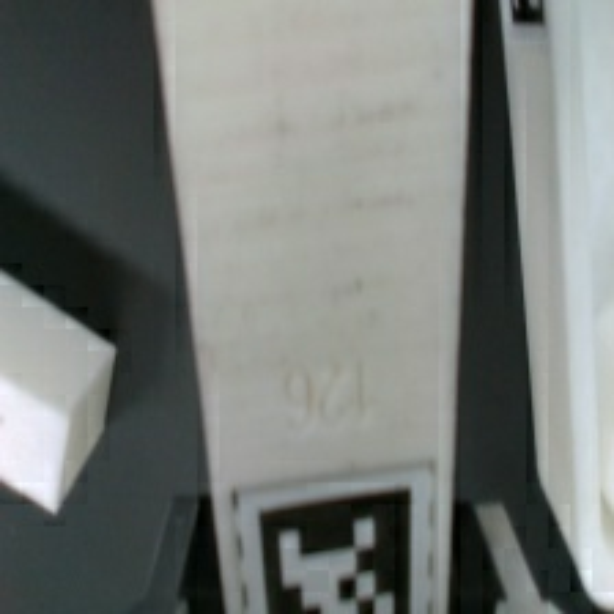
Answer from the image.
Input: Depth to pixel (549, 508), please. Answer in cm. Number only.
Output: 16.0
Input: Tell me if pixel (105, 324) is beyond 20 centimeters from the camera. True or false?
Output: False.
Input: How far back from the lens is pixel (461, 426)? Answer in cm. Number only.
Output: 15.5
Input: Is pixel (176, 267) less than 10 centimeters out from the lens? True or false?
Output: False.
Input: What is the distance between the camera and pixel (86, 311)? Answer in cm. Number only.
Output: 15.4
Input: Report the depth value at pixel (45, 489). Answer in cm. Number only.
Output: 13.2
